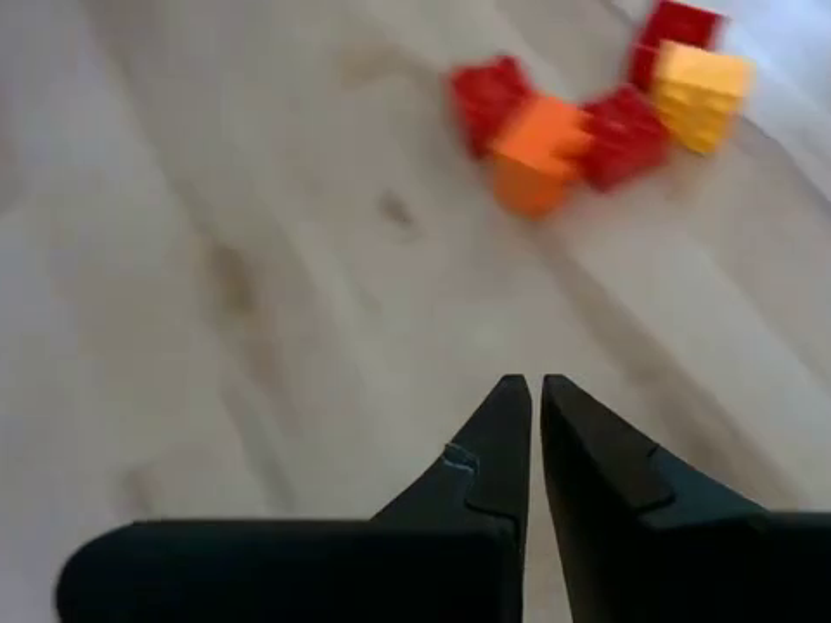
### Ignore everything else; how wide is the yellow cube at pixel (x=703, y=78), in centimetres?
3.2 centimetres

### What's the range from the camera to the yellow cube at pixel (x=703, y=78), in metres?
0.206 metres

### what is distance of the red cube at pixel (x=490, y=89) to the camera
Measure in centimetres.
22.2 centimetres

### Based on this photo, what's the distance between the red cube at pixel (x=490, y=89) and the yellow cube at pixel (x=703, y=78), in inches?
3.1 inches

